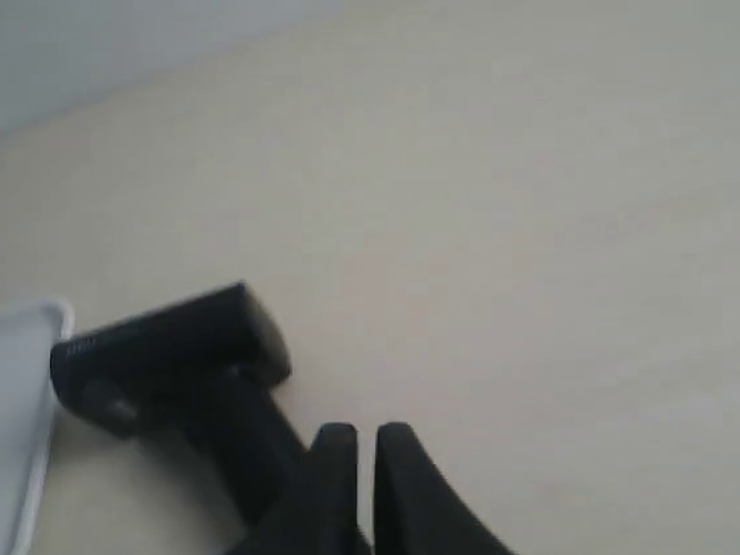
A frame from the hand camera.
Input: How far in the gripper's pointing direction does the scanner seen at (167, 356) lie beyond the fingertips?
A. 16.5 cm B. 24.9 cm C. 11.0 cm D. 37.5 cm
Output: A
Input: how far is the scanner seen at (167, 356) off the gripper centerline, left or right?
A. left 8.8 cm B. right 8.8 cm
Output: A
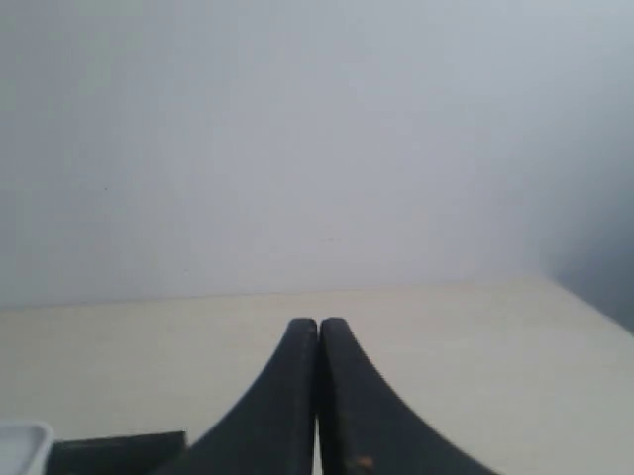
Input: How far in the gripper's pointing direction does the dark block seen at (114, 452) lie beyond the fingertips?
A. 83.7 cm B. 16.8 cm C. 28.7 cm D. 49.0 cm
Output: B
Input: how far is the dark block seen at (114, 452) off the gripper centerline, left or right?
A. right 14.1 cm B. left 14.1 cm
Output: B
